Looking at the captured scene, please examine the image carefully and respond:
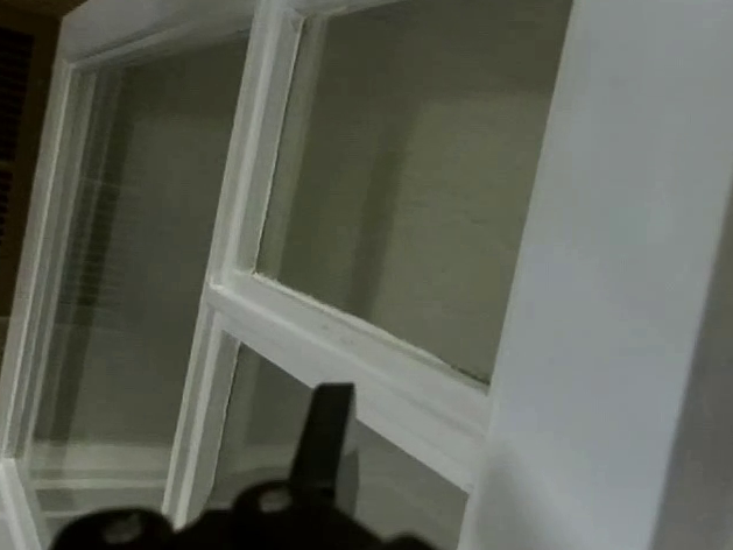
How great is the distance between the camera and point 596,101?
6.91 inches

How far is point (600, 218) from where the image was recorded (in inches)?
6.72

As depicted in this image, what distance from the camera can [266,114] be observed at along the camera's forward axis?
0.362m

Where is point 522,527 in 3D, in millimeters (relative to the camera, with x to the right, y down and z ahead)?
(34, 54, 181)

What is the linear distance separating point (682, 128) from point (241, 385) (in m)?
0.255

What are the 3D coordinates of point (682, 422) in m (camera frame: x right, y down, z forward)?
(0.056, 0.026, 0.148)

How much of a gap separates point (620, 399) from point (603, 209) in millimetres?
38

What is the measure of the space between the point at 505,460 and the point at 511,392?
1.5cm

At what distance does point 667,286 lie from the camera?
0.503 ft

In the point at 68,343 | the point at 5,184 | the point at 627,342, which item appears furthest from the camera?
the point at 5,184

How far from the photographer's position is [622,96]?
16.9 centimetres

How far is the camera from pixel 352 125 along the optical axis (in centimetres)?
34.1

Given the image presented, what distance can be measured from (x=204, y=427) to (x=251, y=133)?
0.127 metres

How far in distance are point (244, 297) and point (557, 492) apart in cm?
20.4

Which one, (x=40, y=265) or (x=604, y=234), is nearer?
(x=604, y=234)

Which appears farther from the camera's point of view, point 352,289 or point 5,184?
point 5,184

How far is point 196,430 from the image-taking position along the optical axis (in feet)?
1.232

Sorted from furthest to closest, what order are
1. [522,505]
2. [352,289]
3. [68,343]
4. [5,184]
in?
[5,184]
[68,343]
[352,289]
[522,505]

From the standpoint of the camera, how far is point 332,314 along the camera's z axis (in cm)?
30.0

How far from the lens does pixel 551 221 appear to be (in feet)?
0.602

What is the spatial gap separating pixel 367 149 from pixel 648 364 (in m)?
0.196

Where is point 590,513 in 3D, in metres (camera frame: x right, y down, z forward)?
(0.044, 0.047, 0.164)

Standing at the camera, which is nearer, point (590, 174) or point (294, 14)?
point (590, 174)
